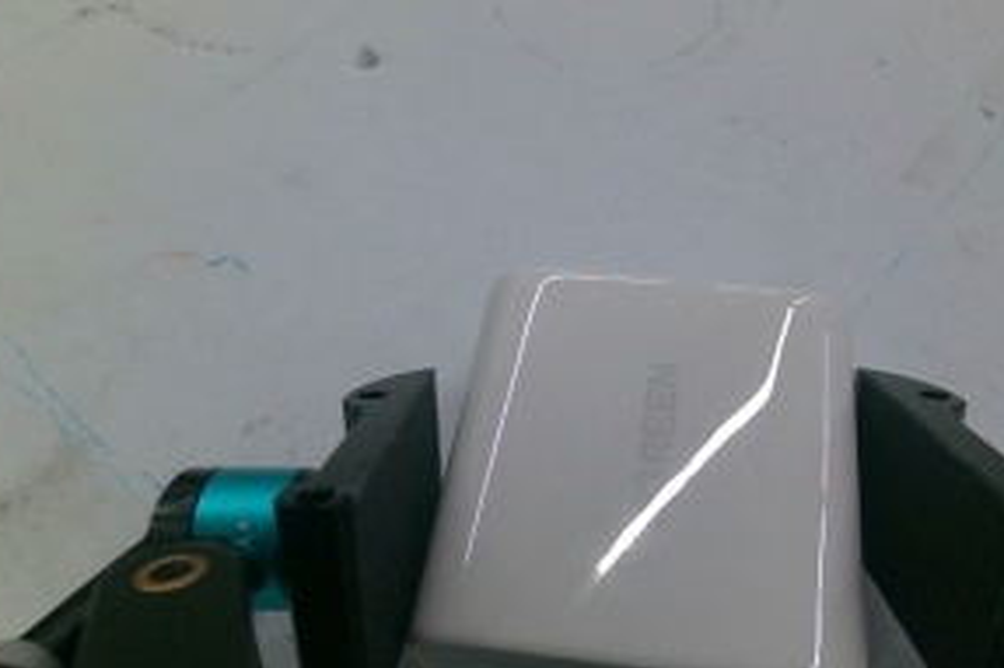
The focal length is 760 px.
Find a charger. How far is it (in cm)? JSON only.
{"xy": [641, 575], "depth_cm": 7.5}
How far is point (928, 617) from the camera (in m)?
0.079
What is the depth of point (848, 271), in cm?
13.1
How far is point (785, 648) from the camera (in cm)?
7.1
